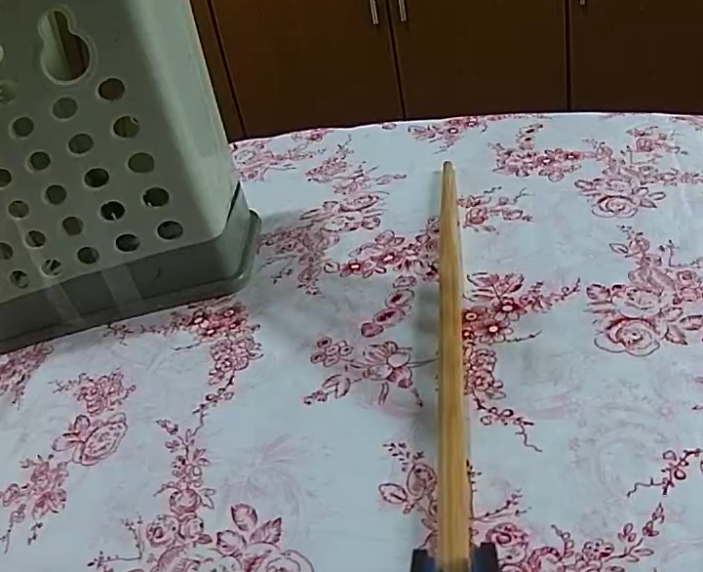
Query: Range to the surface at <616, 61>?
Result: 47.8 in.
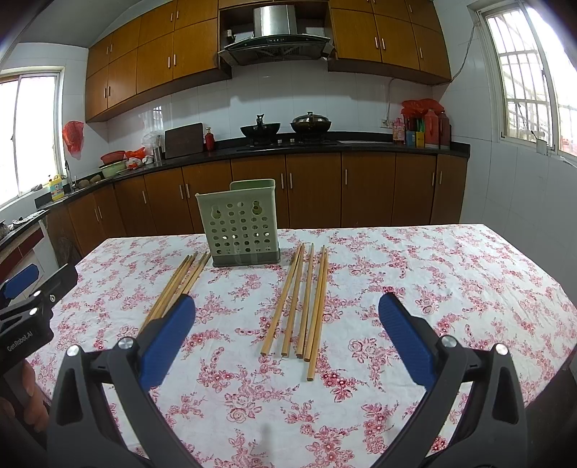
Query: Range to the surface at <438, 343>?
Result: 2.4 in.
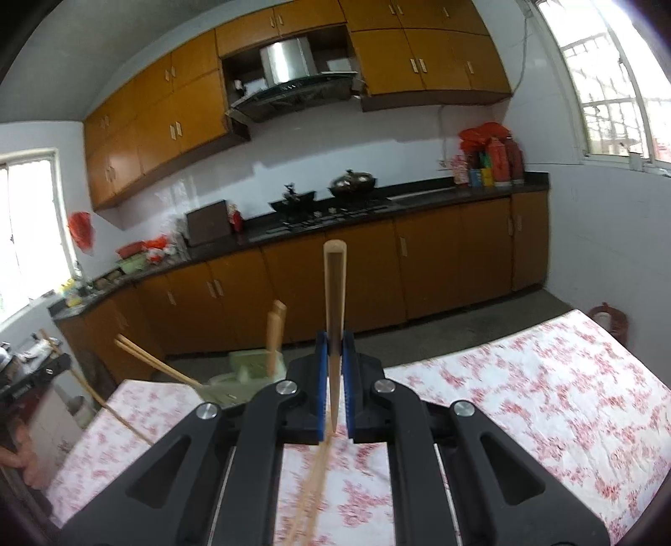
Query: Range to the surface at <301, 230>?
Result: 55.3 in.
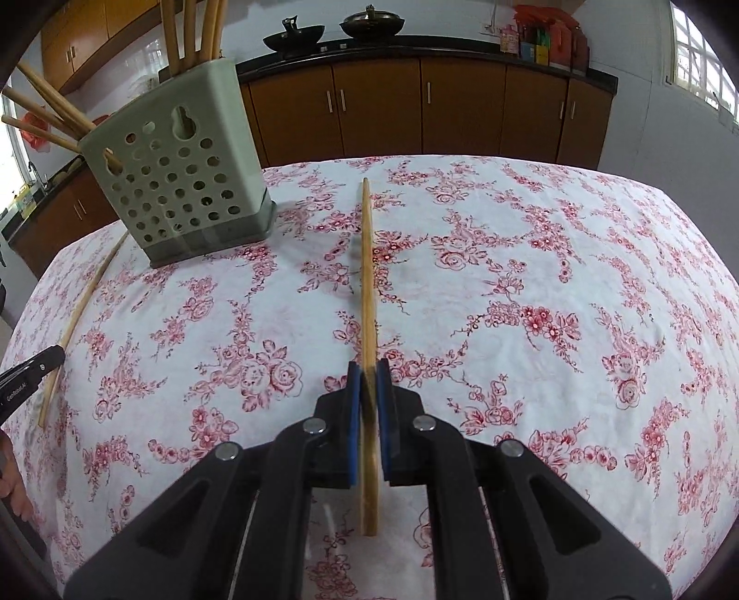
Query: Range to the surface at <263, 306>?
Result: 6.5 in.
